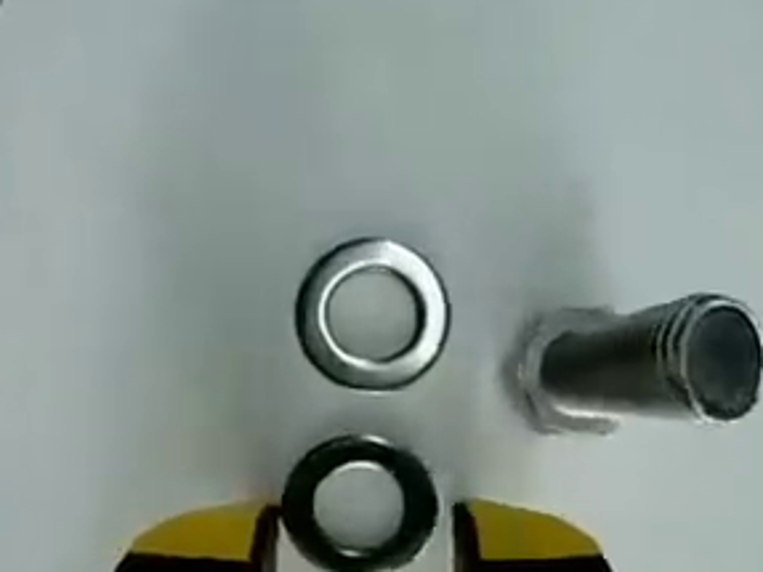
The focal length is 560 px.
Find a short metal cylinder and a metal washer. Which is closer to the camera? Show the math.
Short metal cylinder: pixel (687, 355), depth ≈ 6.4 cm
Metal washer: pixel (349, 368), depth ≈ 13.0 cm
Comparison: 6.4 < 13.0
Closer: short metal cylinder
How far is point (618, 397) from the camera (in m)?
0.086
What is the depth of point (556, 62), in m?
0.147
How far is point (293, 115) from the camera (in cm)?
14.6
